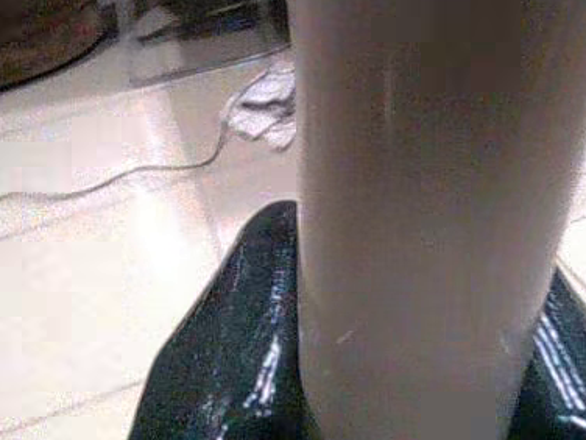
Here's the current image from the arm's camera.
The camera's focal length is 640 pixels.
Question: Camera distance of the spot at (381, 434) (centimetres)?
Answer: 5.9 centimetres

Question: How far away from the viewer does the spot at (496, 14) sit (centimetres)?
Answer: 5.3 centimetres

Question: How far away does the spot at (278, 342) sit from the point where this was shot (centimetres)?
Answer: 6.0 centimetres

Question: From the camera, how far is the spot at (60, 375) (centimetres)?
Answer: 101.3 centimetres

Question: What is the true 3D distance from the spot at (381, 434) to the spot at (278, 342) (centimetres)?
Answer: 1.3 centimetres

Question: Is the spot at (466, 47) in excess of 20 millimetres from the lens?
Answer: Yes

